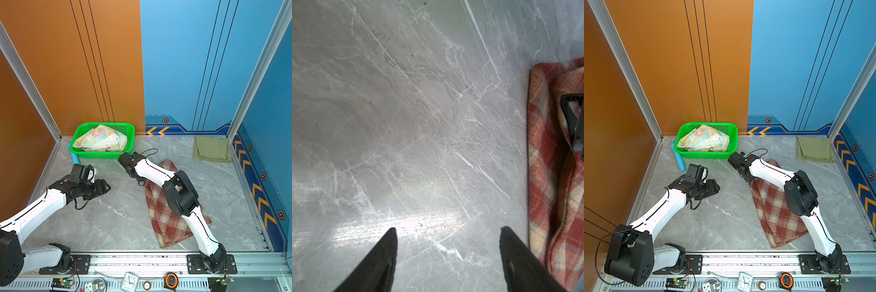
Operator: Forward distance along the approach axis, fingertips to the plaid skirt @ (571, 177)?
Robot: Still 0.132 m.
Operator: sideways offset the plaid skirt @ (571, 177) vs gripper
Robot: From here, 0.182 m to the right.
